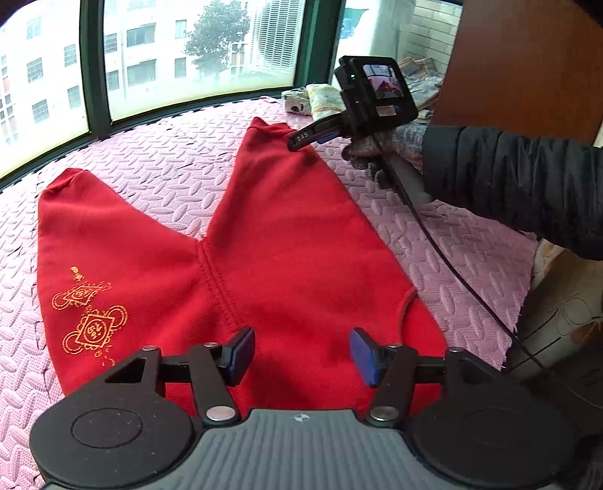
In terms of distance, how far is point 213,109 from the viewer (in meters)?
0.63

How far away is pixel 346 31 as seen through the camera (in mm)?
789

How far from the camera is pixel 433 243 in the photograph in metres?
0.32

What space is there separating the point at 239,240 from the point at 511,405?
0.825 feet

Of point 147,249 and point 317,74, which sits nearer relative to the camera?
point 147,249

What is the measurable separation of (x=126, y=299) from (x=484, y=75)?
619mm

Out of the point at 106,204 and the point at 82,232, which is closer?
the point at 82,232

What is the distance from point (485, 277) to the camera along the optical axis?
311mm

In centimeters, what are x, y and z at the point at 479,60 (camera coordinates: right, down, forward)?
(31.9, -37.1, 32.5)

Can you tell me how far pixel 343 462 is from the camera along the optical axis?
4.3 cm

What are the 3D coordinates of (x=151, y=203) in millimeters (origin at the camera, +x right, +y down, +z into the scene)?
(-202, -83, 327)

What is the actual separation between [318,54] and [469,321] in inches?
34.44

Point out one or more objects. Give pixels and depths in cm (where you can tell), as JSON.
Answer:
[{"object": "cable", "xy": [450, 265]}, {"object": "pink foam mat", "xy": [158, 170], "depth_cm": 38.7}]

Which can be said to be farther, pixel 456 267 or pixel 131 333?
pixel 456 267

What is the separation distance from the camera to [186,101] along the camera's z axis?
0.62 metres

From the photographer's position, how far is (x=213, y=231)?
10.40 inches

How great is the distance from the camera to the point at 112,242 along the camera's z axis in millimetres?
242

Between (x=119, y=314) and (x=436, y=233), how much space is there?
379mm
